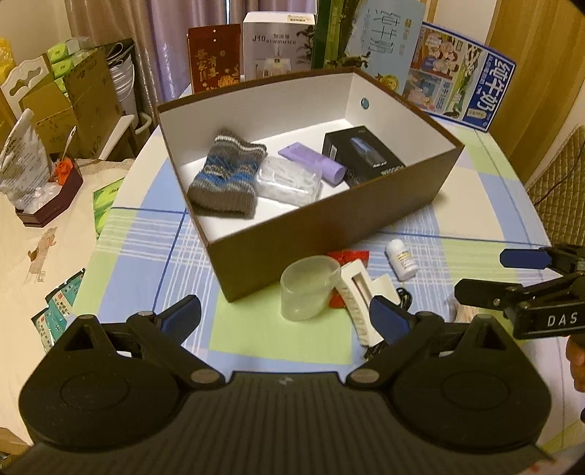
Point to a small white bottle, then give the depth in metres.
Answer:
(401, 259), 0.302 metres

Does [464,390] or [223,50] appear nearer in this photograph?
[464,390]

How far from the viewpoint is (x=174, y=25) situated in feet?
3.443

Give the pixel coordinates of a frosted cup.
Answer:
(306, 289)

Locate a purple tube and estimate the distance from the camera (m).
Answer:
(312, 161), 0.391 m

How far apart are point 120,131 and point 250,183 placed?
107.6cm

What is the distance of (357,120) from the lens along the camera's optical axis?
471 millimetres

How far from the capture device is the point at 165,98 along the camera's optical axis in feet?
4.544

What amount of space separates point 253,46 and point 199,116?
0.698 ft

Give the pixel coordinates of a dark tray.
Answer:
(51, 197)

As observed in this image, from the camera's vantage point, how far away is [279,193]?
35.9cm

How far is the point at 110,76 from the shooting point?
92.8 centimetres

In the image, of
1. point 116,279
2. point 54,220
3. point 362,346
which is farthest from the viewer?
point 54,220

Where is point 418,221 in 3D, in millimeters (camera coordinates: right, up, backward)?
(194, 15, -366)

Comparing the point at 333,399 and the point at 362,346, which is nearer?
the point at 333,399

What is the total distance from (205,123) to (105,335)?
35.9 cm

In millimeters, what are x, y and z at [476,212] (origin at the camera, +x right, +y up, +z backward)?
(328, 32, -383)

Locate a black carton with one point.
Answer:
(361, 154)

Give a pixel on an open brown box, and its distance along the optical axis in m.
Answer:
[328, 234], 0.274 m

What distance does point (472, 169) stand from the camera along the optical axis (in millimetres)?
451

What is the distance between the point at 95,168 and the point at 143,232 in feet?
2.349

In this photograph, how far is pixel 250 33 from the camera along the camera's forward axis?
16.01 inches

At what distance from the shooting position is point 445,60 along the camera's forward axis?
43.5 cm
